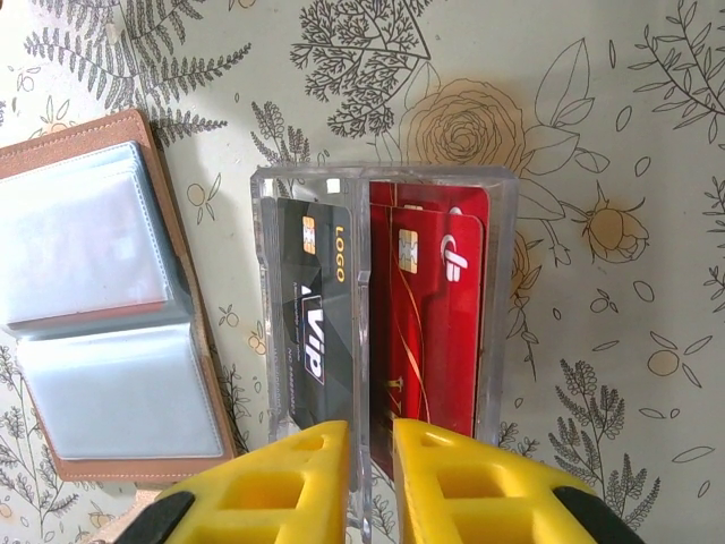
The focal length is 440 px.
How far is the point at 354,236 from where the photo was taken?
11.1cm

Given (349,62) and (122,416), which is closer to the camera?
(349,62)

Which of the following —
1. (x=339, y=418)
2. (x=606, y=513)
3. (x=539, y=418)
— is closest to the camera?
(x=606, y=513)

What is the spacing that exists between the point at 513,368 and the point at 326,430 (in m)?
0.096

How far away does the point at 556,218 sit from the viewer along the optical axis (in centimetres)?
14.3

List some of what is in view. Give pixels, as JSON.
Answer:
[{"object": "clear tray", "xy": [385, 177]}]

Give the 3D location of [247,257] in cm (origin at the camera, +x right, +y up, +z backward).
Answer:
(-4.7, 0.5, -17.5)

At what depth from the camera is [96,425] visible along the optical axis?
0.202 metres

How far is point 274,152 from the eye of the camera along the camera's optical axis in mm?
162

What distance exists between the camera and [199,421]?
187mm

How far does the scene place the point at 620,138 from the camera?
0.134 meters

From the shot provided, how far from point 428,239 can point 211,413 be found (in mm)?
130

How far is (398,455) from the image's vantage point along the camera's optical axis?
77 millimetres

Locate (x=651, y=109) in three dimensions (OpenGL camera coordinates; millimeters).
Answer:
(85, 48, -130)

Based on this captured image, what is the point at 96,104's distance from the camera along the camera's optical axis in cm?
17.6

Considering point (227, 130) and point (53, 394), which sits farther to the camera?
point (53, 394)

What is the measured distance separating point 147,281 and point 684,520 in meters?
0.218
